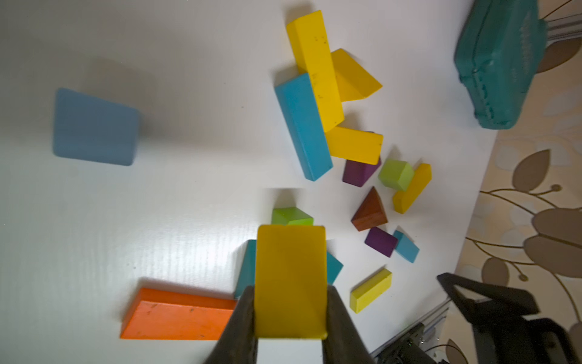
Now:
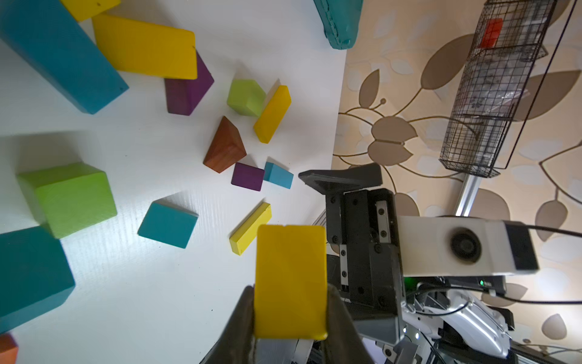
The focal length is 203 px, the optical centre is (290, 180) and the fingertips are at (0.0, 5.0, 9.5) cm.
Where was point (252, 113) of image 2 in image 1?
[399, 187]
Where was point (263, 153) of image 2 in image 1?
[395, 222]
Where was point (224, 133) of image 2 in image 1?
[372, 200]
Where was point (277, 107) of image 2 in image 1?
[418, 183]
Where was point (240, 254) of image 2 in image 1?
[357, 312]
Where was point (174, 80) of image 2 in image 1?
[357, 162]
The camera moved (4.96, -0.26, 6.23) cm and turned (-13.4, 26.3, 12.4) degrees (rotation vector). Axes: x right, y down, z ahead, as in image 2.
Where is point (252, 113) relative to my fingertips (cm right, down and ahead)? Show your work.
In image 1: (399, 187)
Lens distortion: small
Corrected for the turn = (399, 187) rotated by (13.4, -26.3, -12.4) degrees = (293, 129)
Shift in x = 293 - 252 = 41 px
Pixels from centre = 293 - 290 = 3 px
Depth = (focal length * move right - pixels from centre * move ahead) / shift = (203 * 4.96 - 3 * 6.23) / 41 = (1006.88 - 18.69) / 41 = 988.19 / 41 = 24.1 cm
Right of the camera: about -4.5 cm
Down from the camera: about -7.5 cm
Offset = (right, down, depth) - fingertips = (-4.5, -7.5, 24.1) - (0.0, 5.0, 9.5) = (-4.5, -12.5, 14.6) cm
Would closing now pinch that exact spot? no
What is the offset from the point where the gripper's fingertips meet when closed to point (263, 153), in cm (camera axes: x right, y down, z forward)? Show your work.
In image 1: (395, 222)
Lens distortion: small
Corrected for the turn = (395, 222) rotated by (13.4, -26.3, -12.4) degrees = (294, 160)
Shift in x = 294 - 263 = 31 px
Pixels from centre = 294 - 290 = 4 px
Depth = (focal length * move right - pixels from centre * move ahead) / shift = (203 * 4.96 - 4 * 6.23) / 31 = (1006.88 - 24.92) / 31 = 981.96 / 31 = 31.7 cm
Right of the camera: about -4.2 cm
Down from the camera: about -4.0 cm
Offset = (right, down, depth) - fingertips = (-4.2, -4.0, 31.7) - (0.0, 5.0, 9.5) = (-4.2, -9.0, 22.2) cm
Would closing now pinch that exact spot? no
